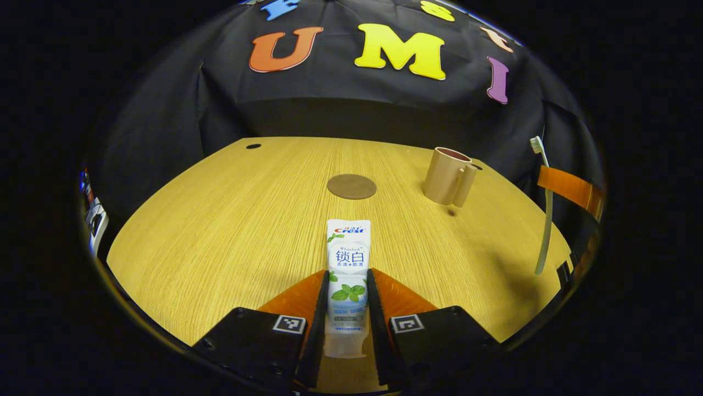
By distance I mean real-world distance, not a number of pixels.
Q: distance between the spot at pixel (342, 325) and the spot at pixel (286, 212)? Estimated: 0.177m.
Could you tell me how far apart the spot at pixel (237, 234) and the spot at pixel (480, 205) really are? It comes to 0.424m.
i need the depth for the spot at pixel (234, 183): That's 0.280m.
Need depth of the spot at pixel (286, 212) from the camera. Looks like 0.229m.
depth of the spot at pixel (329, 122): Roughly 0.553m from the viewpoint.
